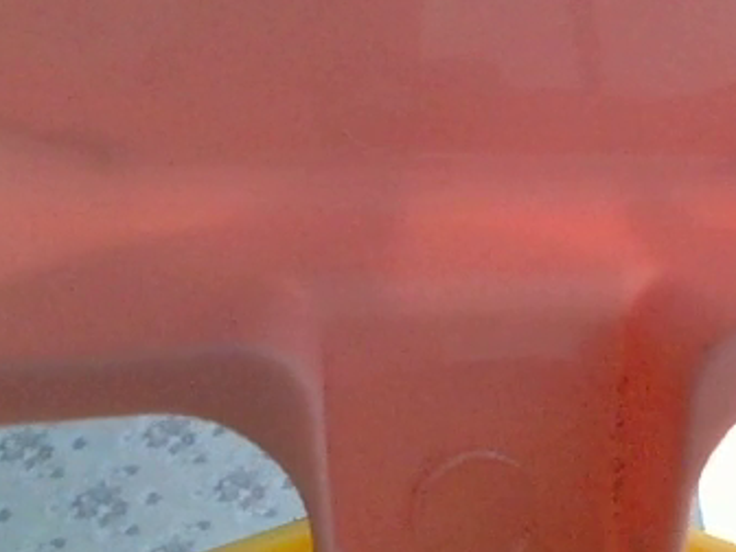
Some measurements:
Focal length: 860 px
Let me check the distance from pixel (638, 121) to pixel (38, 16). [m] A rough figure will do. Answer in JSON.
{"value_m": 0.06}

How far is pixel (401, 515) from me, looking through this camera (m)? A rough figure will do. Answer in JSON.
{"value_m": 0.06}

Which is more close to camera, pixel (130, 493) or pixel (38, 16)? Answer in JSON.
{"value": "pixel (38, 16)"}

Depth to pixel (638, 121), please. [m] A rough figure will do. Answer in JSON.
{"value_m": 0.08}

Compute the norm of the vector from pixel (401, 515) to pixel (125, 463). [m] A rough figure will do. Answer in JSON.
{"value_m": 0.84}

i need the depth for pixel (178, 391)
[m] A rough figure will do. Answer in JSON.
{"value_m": 0.06}

